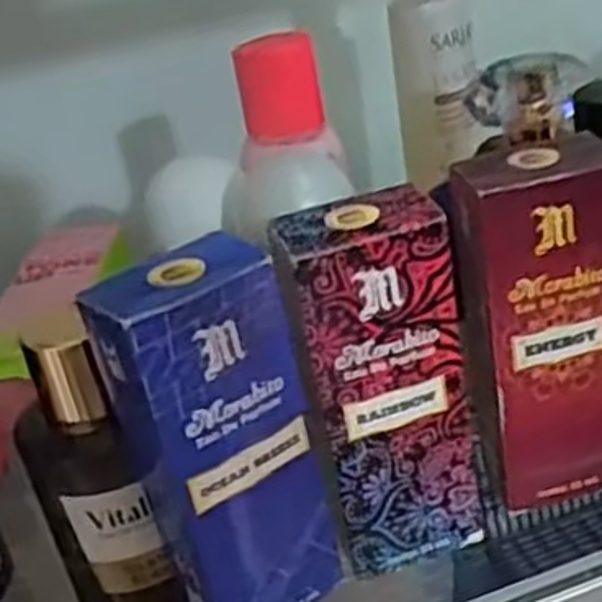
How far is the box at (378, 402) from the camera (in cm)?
27.3
